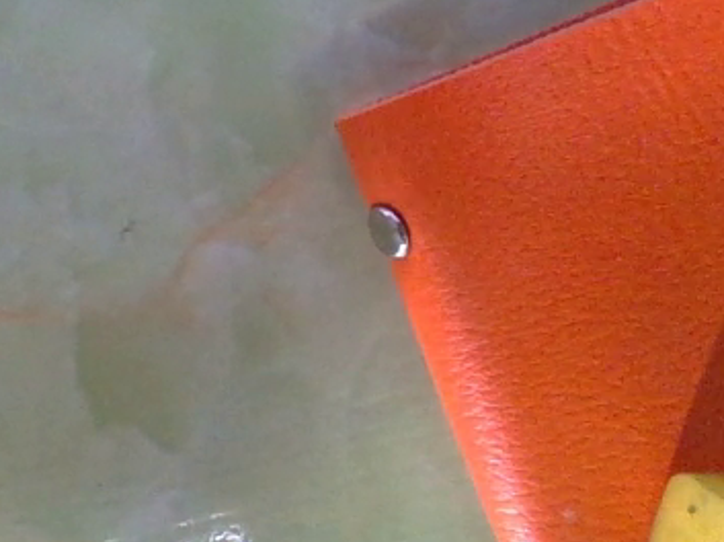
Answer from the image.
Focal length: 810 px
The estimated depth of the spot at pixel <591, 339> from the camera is 3.7 in.
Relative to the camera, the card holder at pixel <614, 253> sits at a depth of 3.6 in.
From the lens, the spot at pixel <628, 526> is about 3.9 in away.
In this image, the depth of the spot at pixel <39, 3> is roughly 3.6 in.
